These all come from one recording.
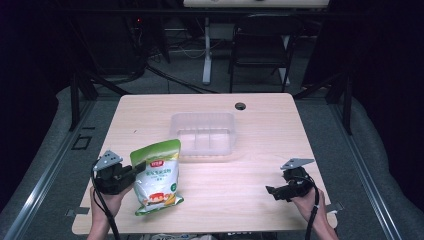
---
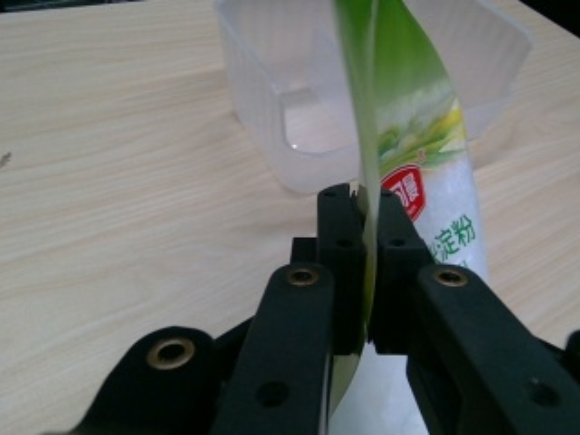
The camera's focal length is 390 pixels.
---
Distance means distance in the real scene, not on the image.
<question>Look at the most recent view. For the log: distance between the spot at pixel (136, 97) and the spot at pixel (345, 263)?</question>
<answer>13.1 inches</answer>
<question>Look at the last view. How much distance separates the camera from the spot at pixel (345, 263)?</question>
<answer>3.3 inches</answer>
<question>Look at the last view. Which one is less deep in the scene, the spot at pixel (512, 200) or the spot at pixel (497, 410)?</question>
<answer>the spot at pixel (497, 410)</answer>
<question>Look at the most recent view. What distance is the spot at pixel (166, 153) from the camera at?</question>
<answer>12.6 inches</answer>
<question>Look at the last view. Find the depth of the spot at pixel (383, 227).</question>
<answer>3.5 inches</answer>
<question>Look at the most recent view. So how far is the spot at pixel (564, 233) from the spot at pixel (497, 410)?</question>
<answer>12.5 inches</answer>
